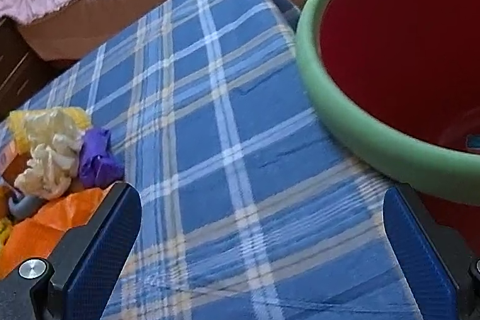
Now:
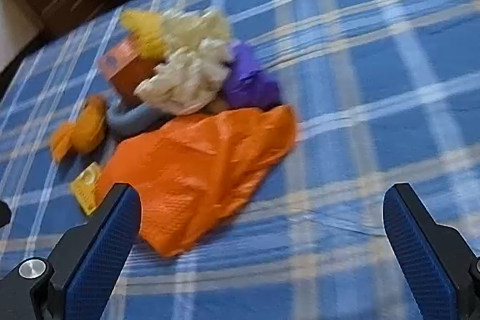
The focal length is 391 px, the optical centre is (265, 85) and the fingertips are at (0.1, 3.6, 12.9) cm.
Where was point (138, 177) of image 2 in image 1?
[20, 256]
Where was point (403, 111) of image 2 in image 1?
[209, 175]
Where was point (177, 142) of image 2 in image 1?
[40, 223]
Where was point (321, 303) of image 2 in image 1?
out of view
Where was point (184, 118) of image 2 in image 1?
[52, 202]
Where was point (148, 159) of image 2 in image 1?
[25, 240]
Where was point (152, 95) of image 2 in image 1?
[28, 186]
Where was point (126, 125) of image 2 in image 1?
[21, 211]
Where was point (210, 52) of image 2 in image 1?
[58, 145]
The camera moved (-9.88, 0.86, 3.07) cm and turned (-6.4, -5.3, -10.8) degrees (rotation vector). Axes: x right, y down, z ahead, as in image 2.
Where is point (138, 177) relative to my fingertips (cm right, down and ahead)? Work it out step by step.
Same point in image 1: (20, 256)
Lens distortion: too large to triangulate
Depth ≈ 22.1 cm
Right of the camera ≈ -7.6 cm
Down from the camera ≈ 5.6 cm
Offset = (right, down, depth) - fingertips = (-7.6, 5.6, 22.1) - (0.1, 3.6, 12.9) = (-7.7, 2.0, 9.2) cm
Is that point where the fingertips would close? no
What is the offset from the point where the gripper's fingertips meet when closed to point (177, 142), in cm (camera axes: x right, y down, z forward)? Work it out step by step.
Same point in image 1: (40, 223)
Lens distortion: too large to triangulate
Depth ≈ 22.3 cm
Right of the camera = (x - centre x) · depth / focal length = (177 - 265) · 22.3 / 391 = -5.0 cm
Down from the camera = (y - centre y) · depth / focal length = (142 - 85) · 22.3 / 391 = 3.3 cm
Offset = (right, down, depth) - fingertips = (-5.0, 3.3, 22.3) - (0.1, 3.6, 12.9) = (-5.1, -0.3, 9.4) cm
Is that point where the fingertips would close? no
